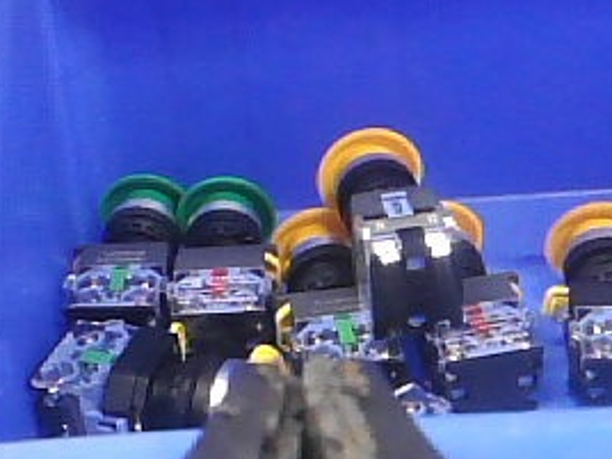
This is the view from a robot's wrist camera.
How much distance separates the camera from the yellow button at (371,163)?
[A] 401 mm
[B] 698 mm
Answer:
A
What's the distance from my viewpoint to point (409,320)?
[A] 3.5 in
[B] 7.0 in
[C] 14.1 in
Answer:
C
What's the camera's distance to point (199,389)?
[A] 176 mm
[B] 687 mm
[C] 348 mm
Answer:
C
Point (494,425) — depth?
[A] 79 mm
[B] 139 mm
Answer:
B
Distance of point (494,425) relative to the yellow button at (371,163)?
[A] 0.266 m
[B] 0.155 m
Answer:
A
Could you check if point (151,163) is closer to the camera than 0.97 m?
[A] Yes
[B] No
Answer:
A
